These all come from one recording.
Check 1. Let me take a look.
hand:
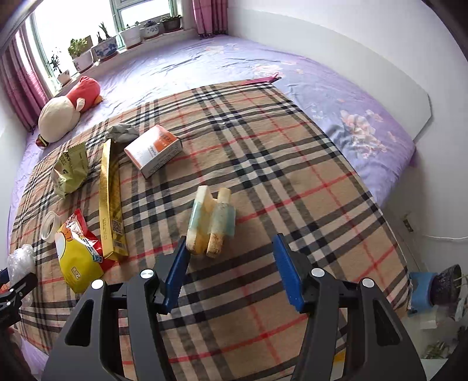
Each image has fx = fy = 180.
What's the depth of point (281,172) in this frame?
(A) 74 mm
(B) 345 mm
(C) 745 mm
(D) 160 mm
(D) 160 mm
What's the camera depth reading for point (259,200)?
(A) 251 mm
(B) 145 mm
(B) 145 mm
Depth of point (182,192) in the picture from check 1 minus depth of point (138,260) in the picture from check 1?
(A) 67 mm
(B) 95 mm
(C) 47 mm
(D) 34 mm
(D) 34 mm
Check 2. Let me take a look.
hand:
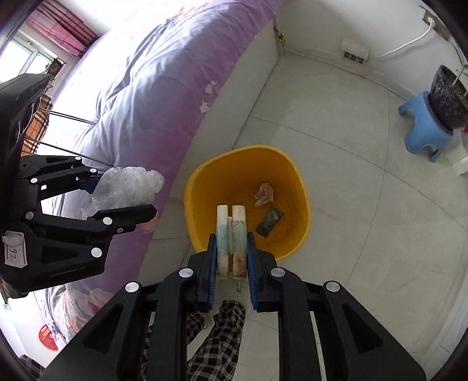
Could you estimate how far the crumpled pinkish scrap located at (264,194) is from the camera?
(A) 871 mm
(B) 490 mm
(B) 490 mm
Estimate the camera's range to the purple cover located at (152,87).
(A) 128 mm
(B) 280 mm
(B) 280 mm
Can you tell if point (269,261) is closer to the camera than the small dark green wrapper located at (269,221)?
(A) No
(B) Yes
(B) Yes
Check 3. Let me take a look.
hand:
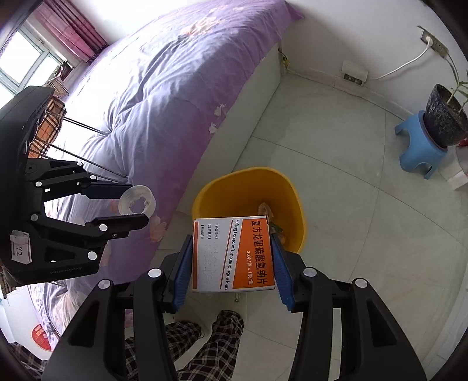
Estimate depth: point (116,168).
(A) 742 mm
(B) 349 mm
(B) 349 mm
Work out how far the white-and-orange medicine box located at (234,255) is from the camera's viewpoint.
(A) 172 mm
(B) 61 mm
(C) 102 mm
(C) 102 mm
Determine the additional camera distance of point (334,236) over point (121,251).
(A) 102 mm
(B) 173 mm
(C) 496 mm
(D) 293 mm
(D) 293 mm
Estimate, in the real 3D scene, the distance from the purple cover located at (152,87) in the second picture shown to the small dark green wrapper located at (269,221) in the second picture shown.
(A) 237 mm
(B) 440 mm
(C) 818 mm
(B) 440 mm
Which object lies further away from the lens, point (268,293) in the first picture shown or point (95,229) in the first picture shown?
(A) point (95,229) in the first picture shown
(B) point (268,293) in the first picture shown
(A) point (95,229) in the first picture shown
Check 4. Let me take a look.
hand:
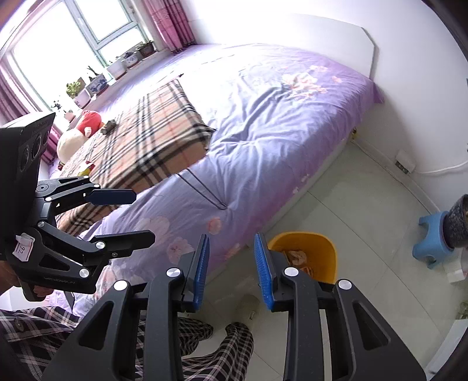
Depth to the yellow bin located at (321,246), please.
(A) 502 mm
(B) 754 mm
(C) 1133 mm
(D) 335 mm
(A) 502 mm
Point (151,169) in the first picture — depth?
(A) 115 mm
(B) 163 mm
(B) 163 mm
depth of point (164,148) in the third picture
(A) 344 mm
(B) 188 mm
(A) 344 mm
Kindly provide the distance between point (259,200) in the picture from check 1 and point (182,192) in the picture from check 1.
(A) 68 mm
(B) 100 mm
(A) 68 mm
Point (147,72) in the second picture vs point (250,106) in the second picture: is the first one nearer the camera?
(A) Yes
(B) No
(A) Yes
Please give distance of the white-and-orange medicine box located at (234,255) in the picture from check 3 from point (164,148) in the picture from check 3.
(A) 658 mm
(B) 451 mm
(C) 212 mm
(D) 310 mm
(D) 310 mm
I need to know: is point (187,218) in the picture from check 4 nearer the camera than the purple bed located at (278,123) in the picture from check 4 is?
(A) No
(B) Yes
(B) Yes
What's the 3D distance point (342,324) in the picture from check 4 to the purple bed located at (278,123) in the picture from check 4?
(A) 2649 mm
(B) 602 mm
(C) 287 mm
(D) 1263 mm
(B) 602 mm
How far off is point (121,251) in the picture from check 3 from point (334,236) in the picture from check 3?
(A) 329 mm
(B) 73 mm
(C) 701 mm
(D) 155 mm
(C) 701 mm
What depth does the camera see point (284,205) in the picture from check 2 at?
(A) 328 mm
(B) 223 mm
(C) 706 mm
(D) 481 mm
(D) 481 mm
